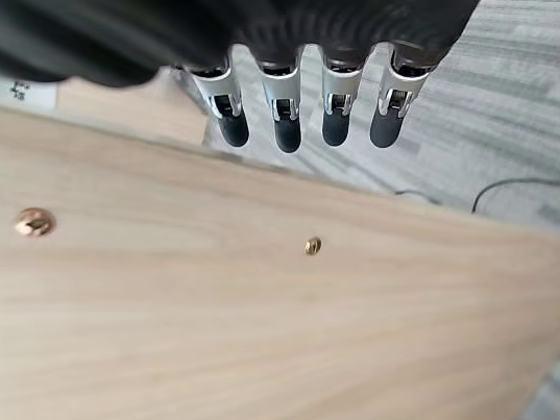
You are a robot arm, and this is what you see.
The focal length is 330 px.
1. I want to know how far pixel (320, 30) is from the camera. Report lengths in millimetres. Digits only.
74
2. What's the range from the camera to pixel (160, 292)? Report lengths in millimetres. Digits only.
177
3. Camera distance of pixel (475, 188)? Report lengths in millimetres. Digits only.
721
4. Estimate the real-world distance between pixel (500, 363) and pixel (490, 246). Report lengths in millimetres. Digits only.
245
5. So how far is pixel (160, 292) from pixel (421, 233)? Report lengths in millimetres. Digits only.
203
